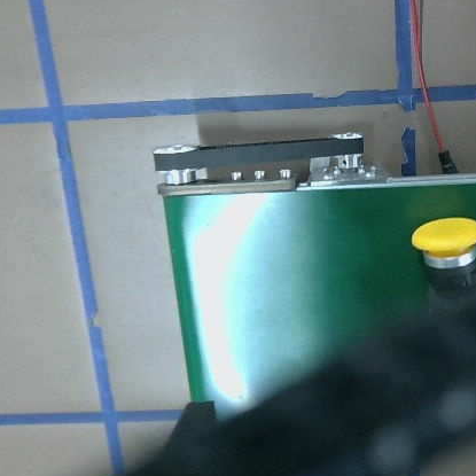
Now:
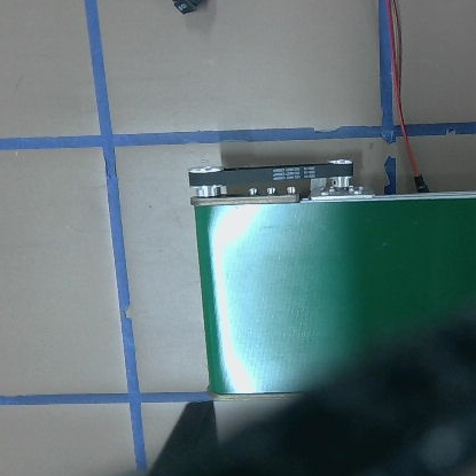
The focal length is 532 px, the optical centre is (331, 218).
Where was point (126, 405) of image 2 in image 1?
[101, 425]
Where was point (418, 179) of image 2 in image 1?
[443, 156]
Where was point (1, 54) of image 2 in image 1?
out of view
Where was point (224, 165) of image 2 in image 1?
[201, 143]
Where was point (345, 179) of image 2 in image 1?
[354, 157]
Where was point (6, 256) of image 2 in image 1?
out of view
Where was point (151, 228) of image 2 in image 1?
[118, 220]
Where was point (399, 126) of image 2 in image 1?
[420, 90]
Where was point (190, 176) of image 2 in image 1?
[156, 158]
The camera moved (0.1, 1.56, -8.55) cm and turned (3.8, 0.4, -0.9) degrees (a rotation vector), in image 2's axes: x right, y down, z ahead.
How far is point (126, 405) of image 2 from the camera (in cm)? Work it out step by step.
Same point in image 1: (101, 425)
Lens distortion: small
Corrected for the turn = (101, 425) rotated by (-3.8, -0.4, 0.9) degrees = (86, 464)
Parallax in y = 464 - 405 = 59 px
Pixels from centre = 464 - 218 = 246 px
Depth = (focal length * move down - pixels from centre * move ahead) / parallax = (532 * 1.56 - 246 * (-8.55)) / 59 = (829.92 - (-2103.3)) / 59 = 2933.22 / 59 = 49.7 cm
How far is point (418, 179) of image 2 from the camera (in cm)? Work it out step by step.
Same point in image 1: (443, 156)
Lens distortion: small
Corrected for the turn = (443, 156) rotated by (-3.8, -0.4, 0.9) degrees = (439, 193)
Parallax in x = 439 - 418 = 21 px
Pixels from centre = 439 - 331 = 108 px
Depth = (focal length * move right - pixels from centre * move ahead) / parallax = (532 * 0.1 - 108 * (-8.55)) / 21 = (53.2 - (-923.4)) / 21 = 976.6 / 21 = 46.5 cm
